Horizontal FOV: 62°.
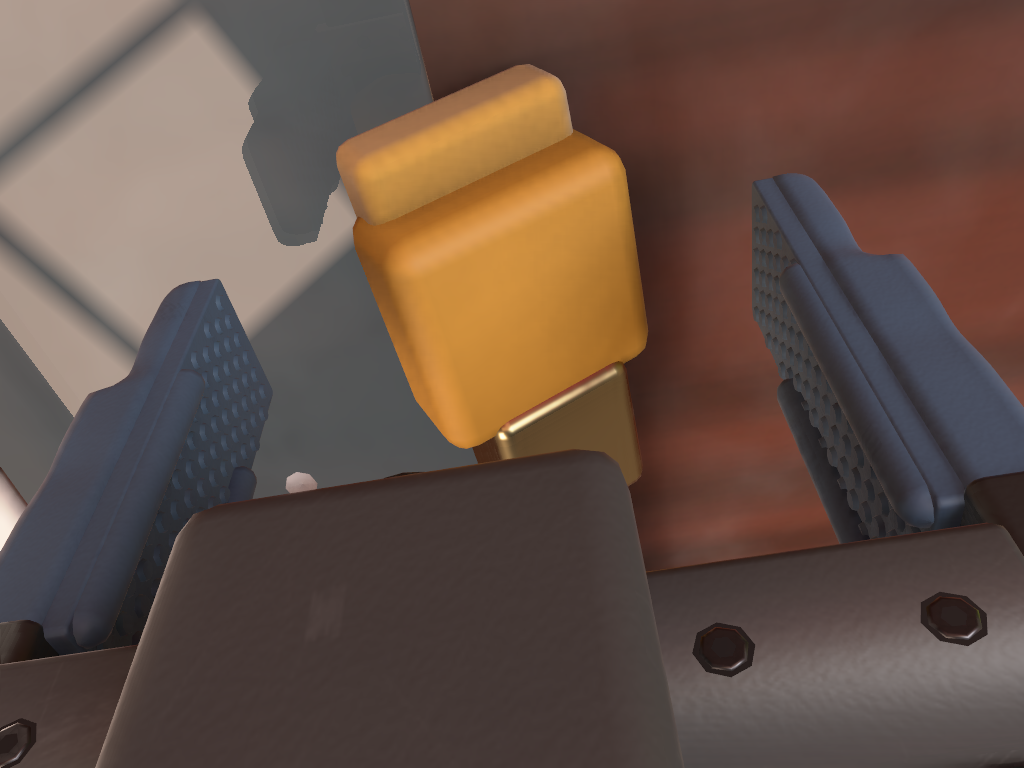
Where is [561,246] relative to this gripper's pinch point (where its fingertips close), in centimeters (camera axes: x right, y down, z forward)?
(1.3, -0.9, 0.3)

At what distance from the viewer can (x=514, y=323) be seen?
0.538ft

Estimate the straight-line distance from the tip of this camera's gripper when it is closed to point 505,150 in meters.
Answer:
0.03

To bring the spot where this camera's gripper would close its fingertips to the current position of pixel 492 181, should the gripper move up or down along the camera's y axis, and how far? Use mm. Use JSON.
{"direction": "up", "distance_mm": 21}

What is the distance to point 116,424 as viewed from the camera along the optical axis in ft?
0.40

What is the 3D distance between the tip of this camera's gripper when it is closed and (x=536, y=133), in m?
0.03

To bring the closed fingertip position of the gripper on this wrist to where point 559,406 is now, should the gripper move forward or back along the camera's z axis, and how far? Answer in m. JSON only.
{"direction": "forward", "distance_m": 0.022}

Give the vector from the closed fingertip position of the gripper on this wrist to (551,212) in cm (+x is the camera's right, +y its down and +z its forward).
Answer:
(1.1, -1.5, -0.2)

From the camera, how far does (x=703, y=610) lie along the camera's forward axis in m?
0.07

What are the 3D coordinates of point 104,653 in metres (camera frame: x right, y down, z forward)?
(-0.038, 0.025, 0.078)

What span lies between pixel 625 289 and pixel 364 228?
0.05 m

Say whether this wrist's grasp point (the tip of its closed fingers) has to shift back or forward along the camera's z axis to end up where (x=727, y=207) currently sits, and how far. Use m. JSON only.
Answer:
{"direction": "forward", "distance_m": 0.034}

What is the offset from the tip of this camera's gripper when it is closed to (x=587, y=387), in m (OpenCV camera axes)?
(0.020, 0.017, 0.024)

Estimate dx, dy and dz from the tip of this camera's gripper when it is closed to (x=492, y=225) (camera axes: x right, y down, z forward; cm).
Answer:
(0.0, -1.2, -0.6)

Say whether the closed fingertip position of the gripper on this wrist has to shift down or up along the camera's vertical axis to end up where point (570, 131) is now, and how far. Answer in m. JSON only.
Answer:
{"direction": "up", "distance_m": 0.032}

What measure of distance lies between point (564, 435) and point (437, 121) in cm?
7.1

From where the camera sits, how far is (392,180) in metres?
0.15

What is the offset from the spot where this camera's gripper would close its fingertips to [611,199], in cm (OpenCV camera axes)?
(2.2, -1.8, 0.3)

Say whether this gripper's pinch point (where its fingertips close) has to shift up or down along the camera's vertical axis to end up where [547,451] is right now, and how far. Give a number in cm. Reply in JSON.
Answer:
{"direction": "down", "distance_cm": 3.1}

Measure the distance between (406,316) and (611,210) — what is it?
44 mm
